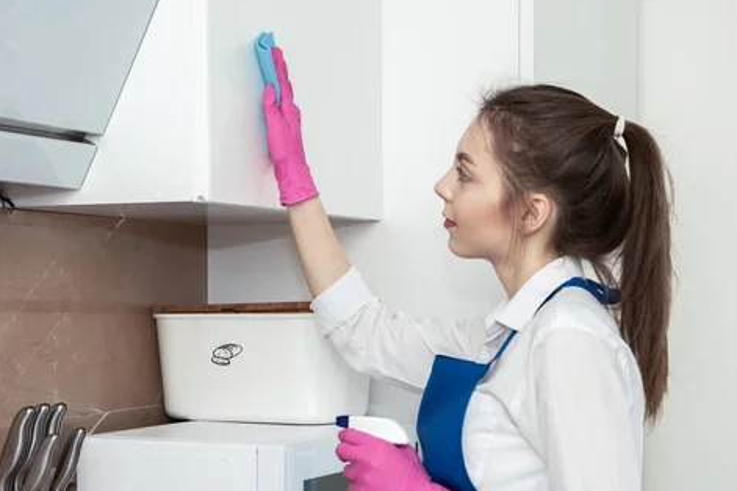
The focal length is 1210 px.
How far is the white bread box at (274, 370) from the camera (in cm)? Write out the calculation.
Opposite edges: (162, 387), (370, 381)
True size ≈ 32.3 cm
Apparent size = √((370 − 162)² + (387 − 381)²) = 208 px
Depth = focal length × true size ÷ apparent size = 1210 × 32.3 ÷ 208 = 187.9 cm
